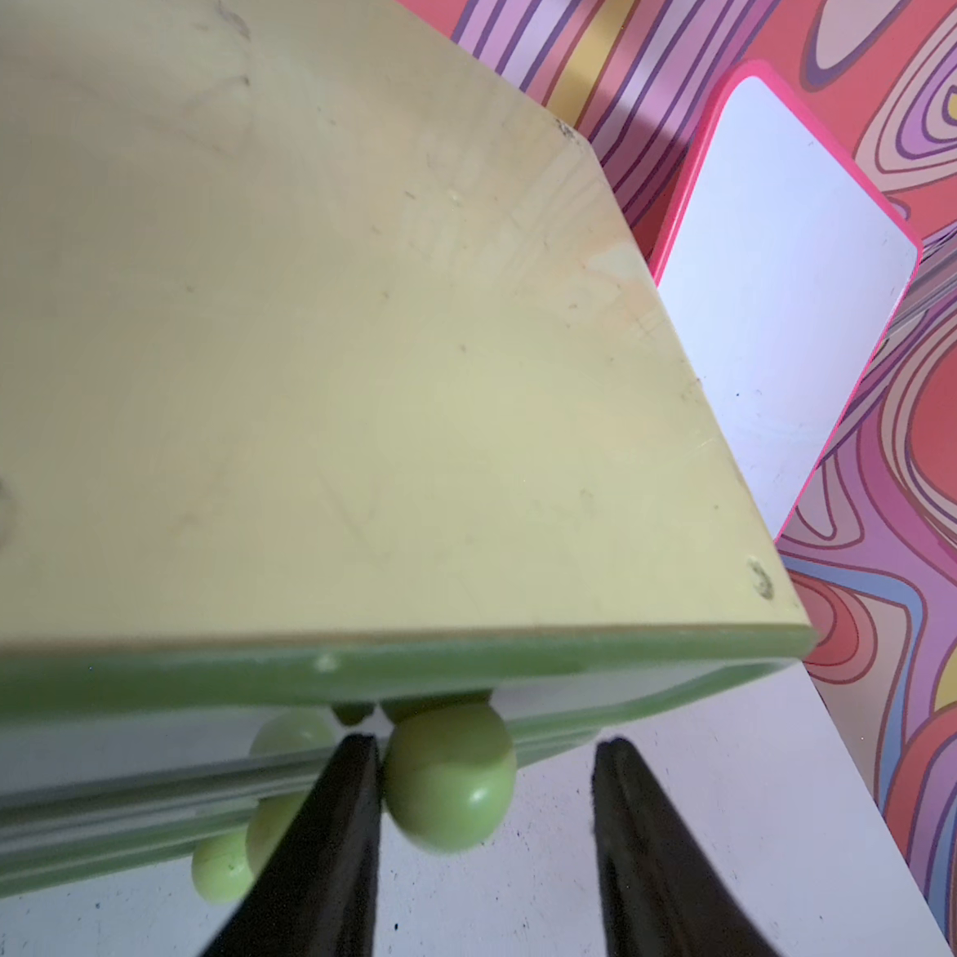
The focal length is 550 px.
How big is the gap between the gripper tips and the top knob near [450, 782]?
12 mm

